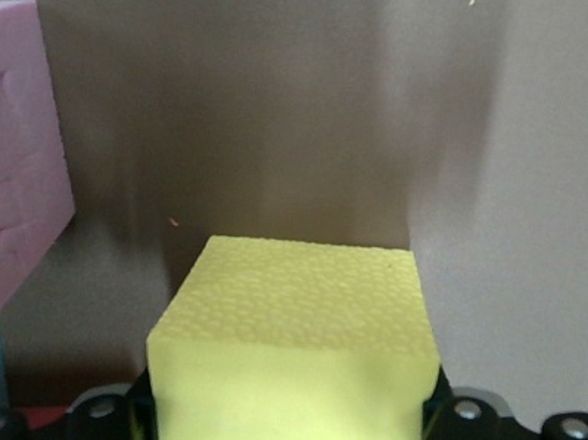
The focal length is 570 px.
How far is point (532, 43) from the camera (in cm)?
15.4
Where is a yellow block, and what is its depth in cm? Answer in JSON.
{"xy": [294, 361], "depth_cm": 11.7}
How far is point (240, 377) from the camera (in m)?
0.12
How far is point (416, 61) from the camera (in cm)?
15.3
